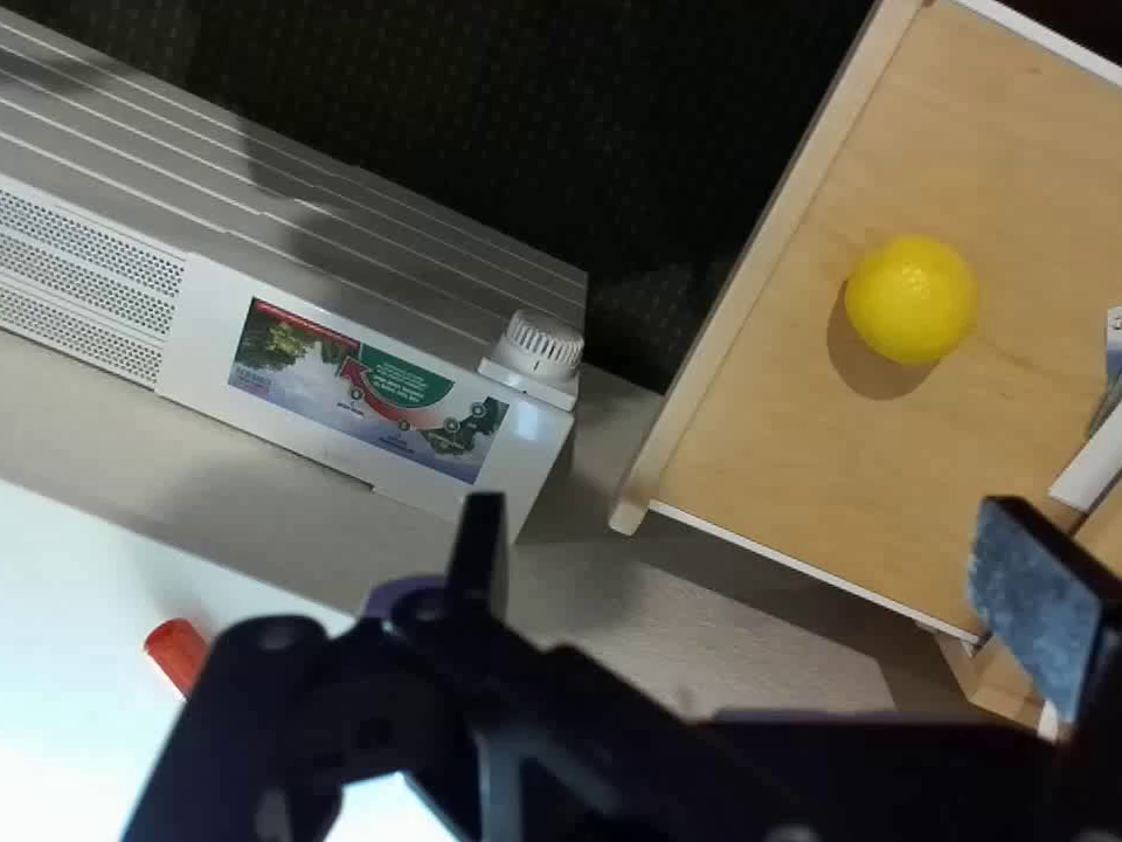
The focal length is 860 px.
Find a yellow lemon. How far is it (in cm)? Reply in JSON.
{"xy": [908, 290], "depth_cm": 46.7}
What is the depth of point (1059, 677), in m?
0.13
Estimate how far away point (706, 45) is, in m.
1.10
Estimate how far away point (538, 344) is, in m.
0.66
